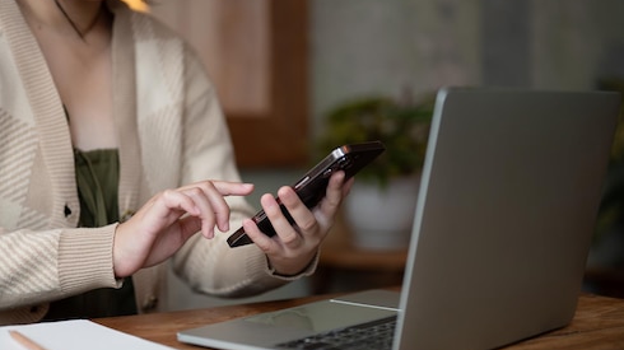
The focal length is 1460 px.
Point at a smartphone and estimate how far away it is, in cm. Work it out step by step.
Position in the image: (316, 183)
Edges: (229, 246), (380, 141)
Span in the image = sqrt((380 - 229)^2 + (246 - 141)^2) = 184 px
Physical span: about 17.3 cm
Depth = focal length * physical span / span in the image = 1460 * 17.3 / 184 = 137.3 cm
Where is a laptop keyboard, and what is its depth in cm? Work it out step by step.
Position in the image: (352, 341)
Edges: (276, 345), (394, 336)
Span in the image = sqrt((394 - 276)^2 + (345 - 336)^2) = 118 px
Physical span: about 9.9 cm
Depth = focal length * physical span / span in the image = 1460 * 9.9 / 118 = 122.5 cm
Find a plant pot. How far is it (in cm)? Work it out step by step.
Position in the image: (382, 213)
Edges: (354, 243), (418, 175)
Span in the image = sqrt((418 - 354)^2 + (243 - 175)^2) = 93 px
Physical span: about 17.2 cm
Depth = focal length * physical span / span in the image = 1460 * 17.2 / 93 = 270.0 cm
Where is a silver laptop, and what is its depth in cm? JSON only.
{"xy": [465, 245], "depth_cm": 114.1}
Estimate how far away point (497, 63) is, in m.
3.45
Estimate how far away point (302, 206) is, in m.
1.45
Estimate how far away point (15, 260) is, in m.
1.46
